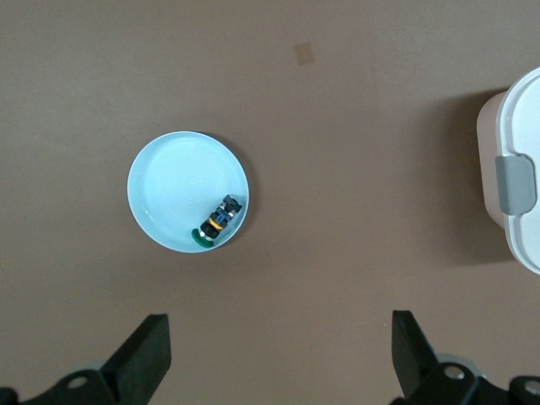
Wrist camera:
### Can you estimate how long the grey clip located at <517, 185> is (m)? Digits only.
0.065

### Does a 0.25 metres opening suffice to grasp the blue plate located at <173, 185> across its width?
Yes

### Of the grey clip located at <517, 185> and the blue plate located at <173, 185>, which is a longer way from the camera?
blue plate

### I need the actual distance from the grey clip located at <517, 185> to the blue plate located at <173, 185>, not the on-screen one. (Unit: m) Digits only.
0.466

